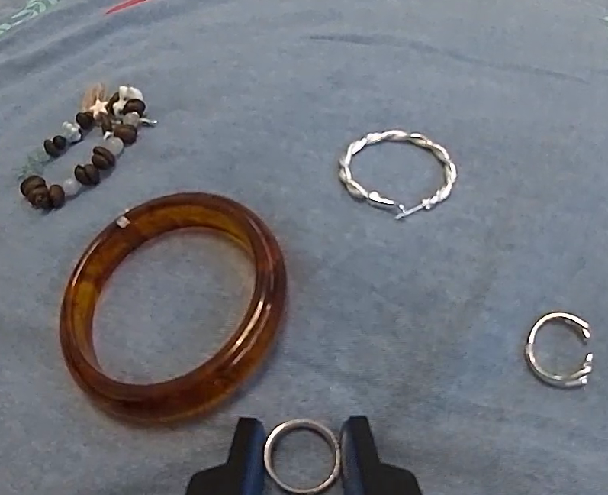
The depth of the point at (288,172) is 16.7 centimeters.
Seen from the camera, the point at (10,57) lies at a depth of 30.2 centimeters.
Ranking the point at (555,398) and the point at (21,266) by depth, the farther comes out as the point at (21,266).
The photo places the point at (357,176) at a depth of 16.2 centimeters.
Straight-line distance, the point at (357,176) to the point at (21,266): 13.6 centimeters.
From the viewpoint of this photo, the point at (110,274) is 15.3 centimeters away.
